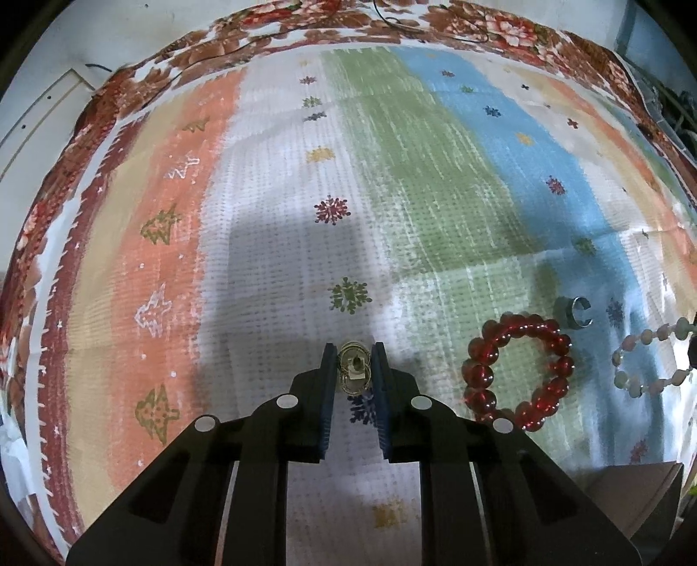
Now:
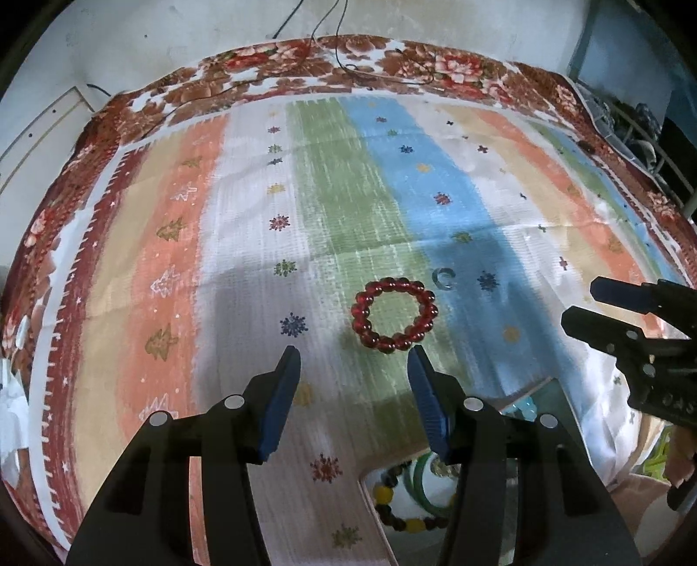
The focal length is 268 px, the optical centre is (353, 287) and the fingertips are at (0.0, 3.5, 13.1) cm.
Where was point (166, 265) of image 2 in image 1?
[154, 283]
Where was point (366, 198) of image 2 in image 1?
[462, 175]
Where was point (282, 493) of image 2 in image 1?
out of view
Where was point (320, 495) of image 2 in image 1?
out of view
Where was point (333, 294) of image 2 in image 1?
[435, 345]
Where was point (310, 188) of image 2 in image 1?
[374, 154]
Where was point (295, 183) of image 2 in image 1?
[349, 145]
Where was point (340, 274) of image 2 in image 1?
[444, 309]
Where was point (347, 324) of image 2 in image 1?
[458, 398]
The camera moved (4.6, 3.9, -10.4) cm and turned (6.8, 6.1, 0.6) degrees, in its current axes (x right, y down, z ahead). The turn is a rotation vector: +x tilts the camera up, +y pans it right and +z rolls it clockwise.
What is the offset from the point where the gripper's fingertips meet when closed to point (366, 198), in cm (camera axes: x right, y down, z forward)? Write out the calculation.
In image 1: (462, 175)
Lens distortion: too large to triangulate
Estimated depth ≈ 29.4 cm
Right of the camera ≈ 1.5 cm
Down from the camera ≈ -10.1 cm
From the fingertips = (right, down, depth) − fingertips = (1.5, -10.1, 29.4) − (0.0, 3.5, 13.1) = (1.5, -13.6, 16.3) cm
If I closed now, would that point be between the fingertips? no
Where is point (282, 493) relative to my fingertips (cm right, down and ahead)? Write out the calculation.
In image 1: out of view, so can't triangulate
Estimated depth ≈ 14.3 cm
Right of the camera ≈ -5.0 cm
Down from the camera ≈ 14.6 cm
From the fingertips = (right, down, depth) − fingertips = (-5.0, 14.6, 14.3) − (0.0, 3.5, 13.1) = (-5.0, 11.1, 1.2) cm
If I closed now, would that point be between the fingertips? no
